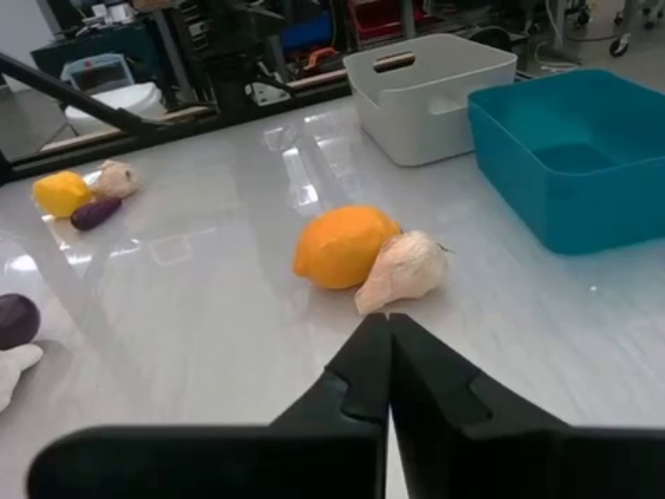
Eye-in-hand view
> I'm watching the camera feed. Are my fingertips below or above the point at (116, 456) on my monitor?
In the camera image, the fingertips are above the point at (116, 456).
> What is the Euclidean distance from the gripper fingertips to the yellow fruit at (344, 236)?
192 mm in a straight line.
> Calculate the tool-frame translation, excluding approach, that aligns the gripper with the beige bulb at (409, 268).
To center the beige bulb at (409, 268) on the tool axis, the gripper moves 27 mm to the right and 50 mm down.
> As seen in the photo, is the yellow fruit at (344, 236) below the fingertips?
No.
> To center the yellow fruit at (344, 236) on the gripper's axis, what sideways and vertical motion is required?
Shift 13 mm to the left and 39 mm down.
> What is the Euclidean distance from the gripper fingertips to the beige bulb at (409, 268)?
169 mm in a straight line.
